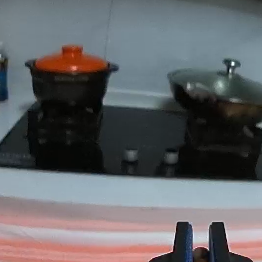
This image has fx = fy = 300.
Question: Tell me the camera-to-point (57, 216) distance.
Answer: Somewhere near 52.2cm.

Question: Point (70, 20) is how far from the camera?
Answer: I'd estimate 95.8cm.

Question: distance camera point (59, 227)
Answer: Roughly 49.3cm.

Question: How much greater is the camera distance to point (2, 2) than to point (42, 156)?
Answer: 26.1cm more distance.

